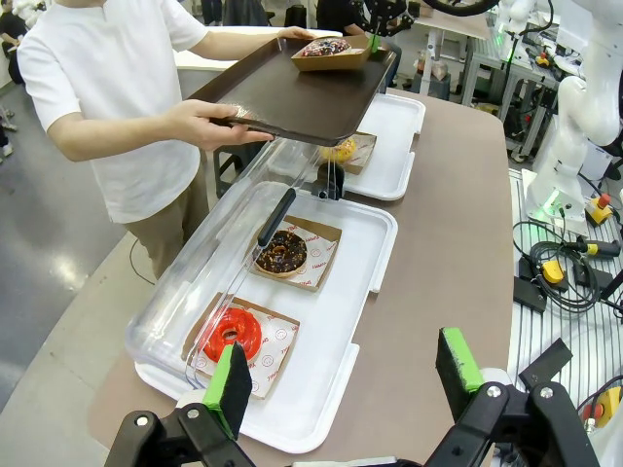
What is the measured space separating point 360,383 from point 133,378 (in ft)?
1.143

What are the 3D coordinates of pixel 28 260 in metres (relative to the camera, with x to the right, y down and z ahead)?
(-1.713, 0.133, 1.647)

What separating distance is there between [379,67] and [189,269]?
515 mm

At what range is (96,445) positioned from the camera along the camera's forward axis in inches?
42.10

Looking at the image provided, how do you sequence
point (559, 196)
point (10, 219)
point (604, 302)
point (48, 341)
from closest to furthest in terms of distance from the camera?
point (604, 302)
point (559, 196)
point (48, 341)
point (10, 219)

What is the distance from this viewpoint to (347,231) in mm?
652

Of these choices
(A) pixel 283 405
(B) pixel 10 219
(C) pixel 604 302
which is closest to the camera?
(A) pixel 283 405

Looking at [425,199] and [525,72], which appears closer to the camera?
[425,199]

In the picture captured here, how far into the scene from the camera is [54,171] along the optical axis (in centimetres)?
218.1

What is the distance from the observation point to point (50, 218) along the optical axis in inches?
73.50

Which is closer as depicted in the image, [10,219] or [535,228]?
[535,228]

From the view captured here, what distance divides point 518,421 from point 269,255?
1.738ft

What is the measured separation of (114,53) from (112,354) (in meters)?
1.295

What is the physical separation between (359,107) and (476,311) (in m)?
0.396

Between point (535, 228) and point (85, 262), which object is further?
point (85, 262)

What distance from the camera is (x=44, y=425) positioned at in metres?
1.074

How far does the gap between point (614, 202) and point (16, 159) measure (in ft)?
16.606

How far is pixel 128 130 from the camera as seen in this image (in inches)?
19.50

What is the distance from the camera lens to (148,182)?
774mm

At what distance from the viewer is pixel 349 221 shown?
66.4 cm

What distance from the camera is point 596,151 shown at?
164.5cm

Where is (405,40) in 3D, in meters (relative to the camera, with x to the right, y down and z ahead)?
(1.142, -2.399, 3.703)

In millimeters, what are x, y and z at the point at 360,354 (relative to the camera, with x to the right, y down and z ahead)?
(75, 176, 510)
